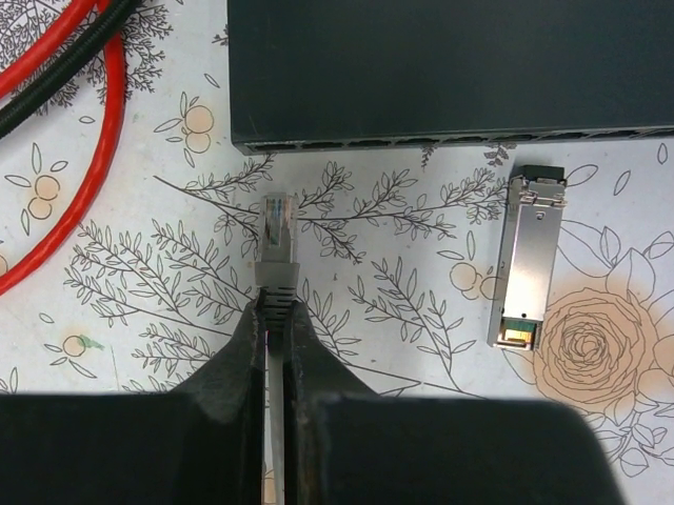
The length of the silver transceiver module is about 5.9 centimetres.
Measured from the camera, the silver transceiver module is 14.0 centimetres away.
